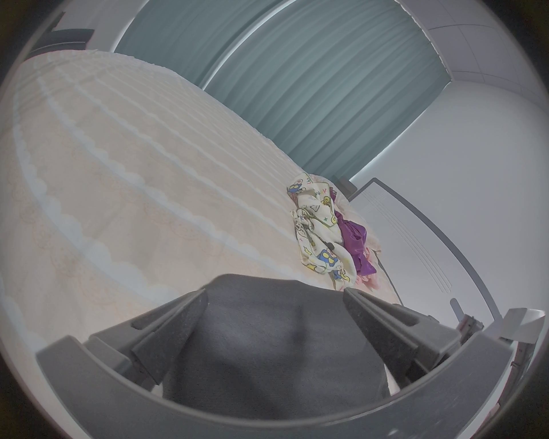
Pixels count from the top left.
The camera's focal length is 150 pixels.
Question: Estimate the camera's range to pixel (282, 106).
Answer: 1160 millimetres

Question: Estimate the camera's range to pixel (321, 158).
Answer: 1475 millimetres

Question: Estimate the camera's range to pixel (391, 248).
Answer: 805 millimetres

